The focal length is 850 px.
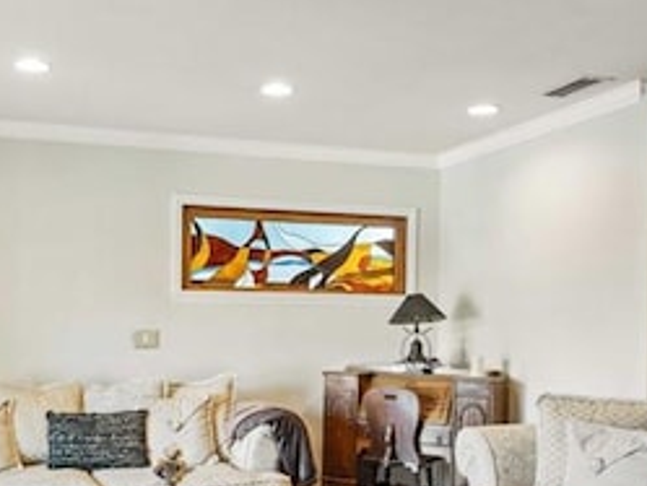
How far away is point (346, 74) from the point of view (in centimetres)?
451

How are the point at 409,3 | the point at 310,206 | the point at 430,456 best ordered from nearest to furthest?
the point at 409,3, the point at 430,456, the point at 310,206

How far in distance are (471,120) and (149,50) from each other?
222cm

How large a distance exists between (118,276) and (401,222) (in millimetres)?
2127

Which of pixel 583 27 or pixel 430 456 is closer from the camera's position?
pixel 583 27

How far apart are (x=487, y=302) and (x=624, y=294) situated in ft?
4.17

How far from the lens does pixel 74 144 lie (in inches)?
214

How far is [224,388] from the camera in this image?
5.10m

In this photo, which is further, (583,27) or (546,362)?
(546,362)

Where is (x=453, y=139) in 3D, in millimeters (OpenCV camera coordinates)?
(829, -655, 5970)

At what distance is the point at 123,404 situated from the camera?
4.93m

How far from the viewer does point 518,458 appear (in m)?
4.05

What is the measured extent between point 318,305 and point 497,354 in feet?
4.11

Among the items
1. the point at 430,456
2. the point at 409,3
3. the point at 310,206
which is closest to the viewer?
the point at 409,3

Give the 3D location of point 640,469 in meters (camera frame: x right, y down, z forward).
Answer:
(1.28, 0.93, 3.57)

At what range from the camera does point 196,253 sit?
5.74m

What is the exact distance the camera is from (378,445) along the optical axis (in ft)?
17.4

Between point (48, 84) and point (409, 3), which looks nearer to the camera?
point (409, 3)

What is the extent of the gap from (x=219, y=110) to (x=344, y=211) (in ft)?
4.69

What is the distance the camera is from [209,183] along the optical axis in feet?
19.0

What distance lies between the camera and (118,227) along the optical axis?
5.49 m

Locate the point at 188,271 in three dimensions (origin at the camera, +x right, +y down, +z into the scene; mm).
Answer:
(-917, 200, 5697)

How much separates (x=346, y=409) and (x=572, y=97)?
89.2 inches
